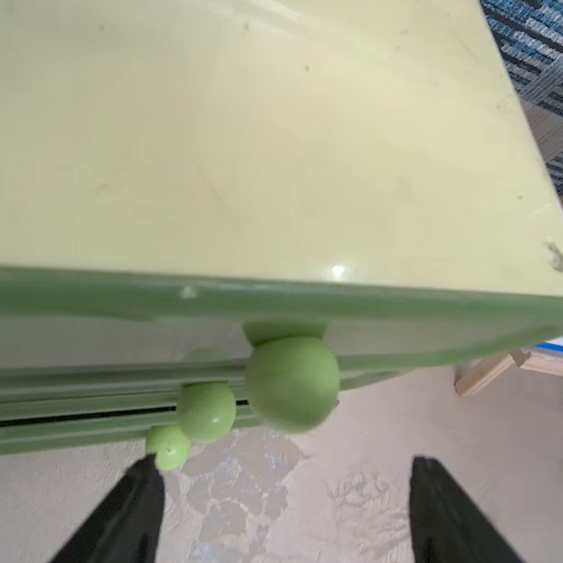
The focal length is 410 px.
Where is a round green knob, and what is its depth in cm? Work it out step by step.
Location: (205, 408)
Edge pixels: (177, 415), (235, 410)
Span in the image = sqrt((235 - 177)**2 + (415 - 410)**2) = 58 px
Actual span ~ 2.2 cm
Depth = focal length * actual span / span in the image = 410 * 2.2 / 58 = 15.6 cm
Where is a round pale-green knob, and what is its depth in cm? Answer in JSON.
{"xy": [168, 444], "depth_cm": 20.6}
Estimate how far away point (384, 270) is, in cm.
7.7
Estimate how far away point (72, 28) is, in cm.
6.4
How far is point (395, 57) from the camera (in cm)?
10.3
